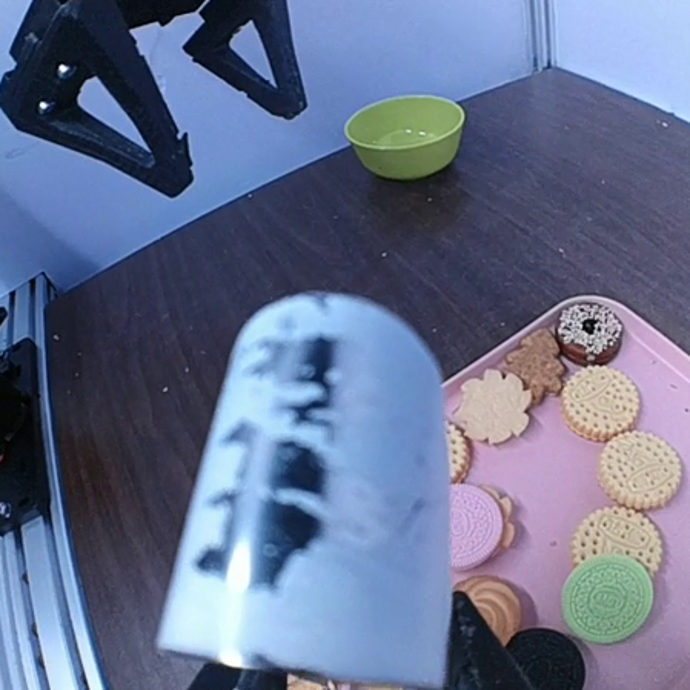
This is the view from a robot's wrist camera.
[request] If the image is revealed gradually from the bottom up, which of the tan ridged cookie @ x=640, y=469 or the black cookie @ x=547, y=655 appears last?
Options: the black cookie | the tan ridged cookie
[reply] the tan ridged cookie
[request] Does a band rising from the image's bottom edge touch the black cookie @ x=547, y=655 before it touches the tan ridged cookie @ x=640, y=469?
Options: yes | no
[reply] yes
[request] Gust hitting the black cookie @ x=547, y=655 on its centre-facing side: would it move right or left in the photo?
Options: right | left
[reply] right
[request] Which side edge, left or right, could the tan ridged cookie @ x=640, y=469 reach with the shorter sideways trip?
Options: left | right
[reply] right
